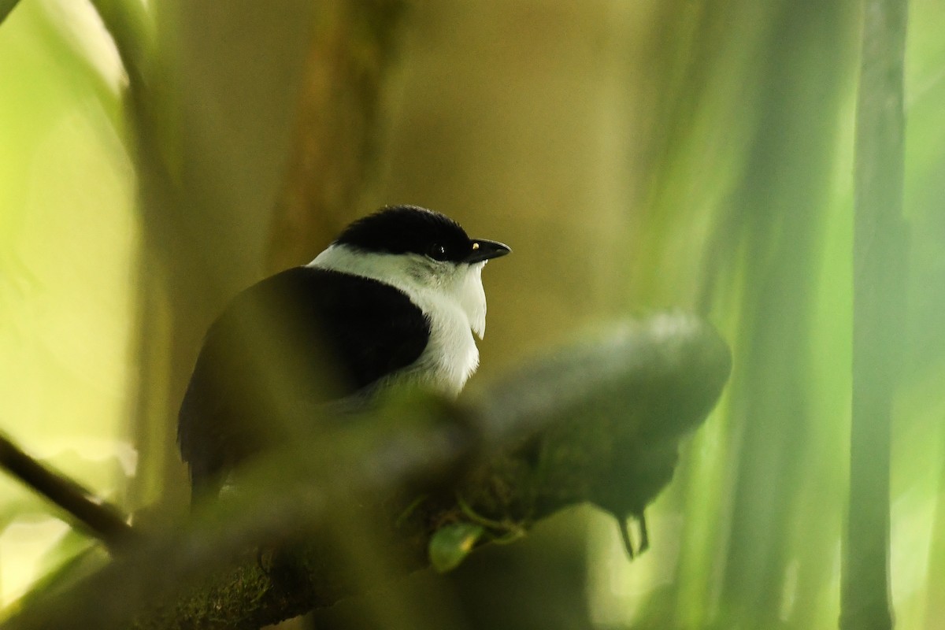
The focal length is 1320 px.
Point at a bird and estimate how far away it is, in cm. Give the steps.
Location: (336, 335)
Edge pixels: (178, 431), (498, 242)
Span in the image = sqrt((498 - 178)^2 + (431 - 242)^2) = 372 px
True span ≈ 7.2 cm
Distance = focal length * true span / span in the image = 1320 * 7.2 / 372 = 25.5 cm
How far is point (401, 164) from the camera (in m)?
0.31
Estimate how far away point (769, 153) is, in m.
0.14
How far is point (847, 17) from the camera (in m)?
0.14
